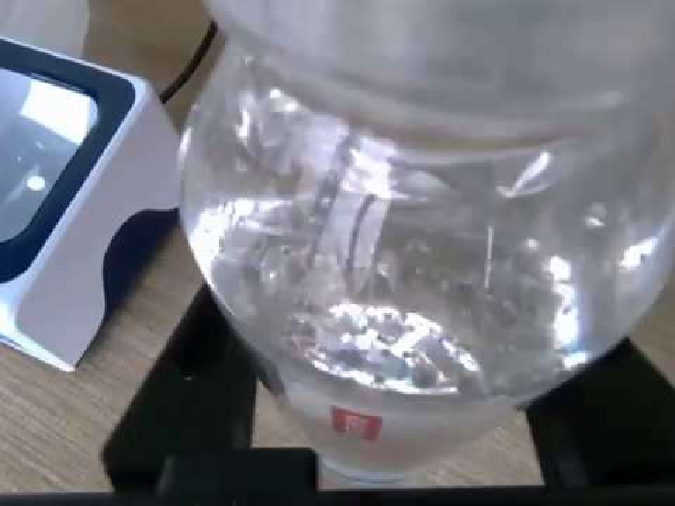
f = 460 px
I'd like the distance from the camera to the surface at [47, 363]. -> Roughly 193 mm
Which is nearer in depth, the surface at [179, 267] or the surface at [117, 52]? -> The surface at [179, 267]
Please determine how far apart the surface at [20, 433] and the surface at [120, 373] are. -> Roughly 43 mm
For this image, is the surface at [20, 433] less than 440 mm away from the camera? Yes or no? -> Yes
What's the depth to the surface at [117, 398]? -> Roughly 187 mm
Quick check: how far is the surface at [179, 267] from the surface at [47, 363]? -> Roughly 67 mm
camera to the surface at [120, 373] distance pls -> Roughly 191 mm
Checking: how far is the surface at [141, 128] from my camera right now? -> Roughly 170 mm
